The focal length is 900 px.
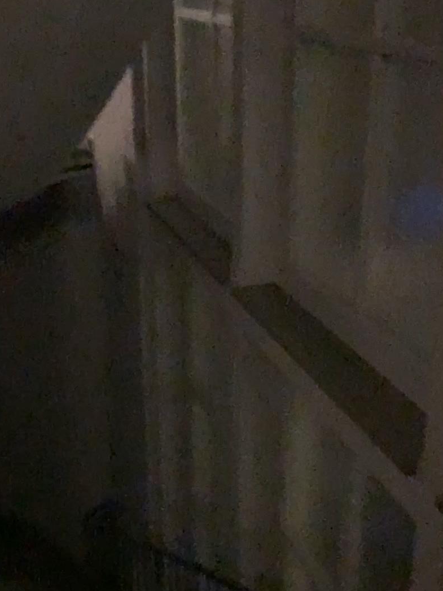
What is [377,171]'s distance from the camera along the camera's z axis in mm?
2888

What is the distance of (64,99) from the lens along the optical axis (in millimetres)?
3923

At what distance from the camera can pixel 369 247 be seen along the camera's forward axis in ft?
9.74

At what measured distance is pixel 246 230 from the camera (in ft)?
12.0

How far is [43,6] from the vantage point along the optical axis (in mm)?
2927

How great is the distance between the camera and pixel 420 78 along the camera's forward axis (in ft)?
7.60

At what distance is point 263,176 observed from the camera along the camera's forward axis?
3.58m

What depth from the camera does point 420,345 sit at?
257cm
